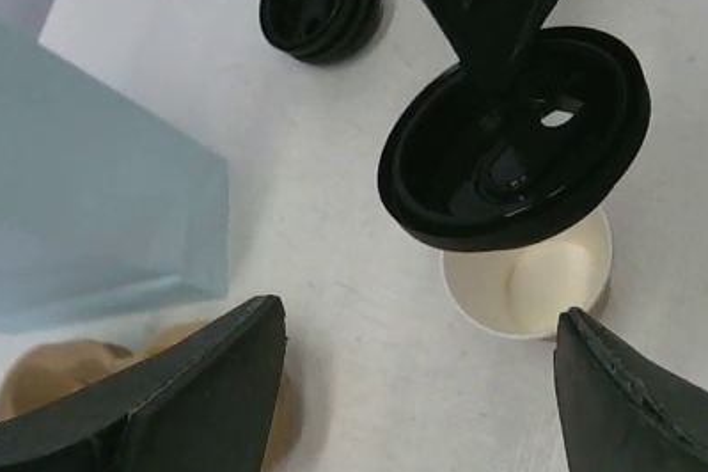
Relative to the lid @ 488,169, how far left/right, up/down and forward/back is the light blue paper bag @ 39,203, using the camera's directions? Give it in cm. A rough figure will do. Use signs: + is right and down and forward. -23, 0, 13
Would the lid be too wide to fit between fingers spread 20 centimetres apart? No.
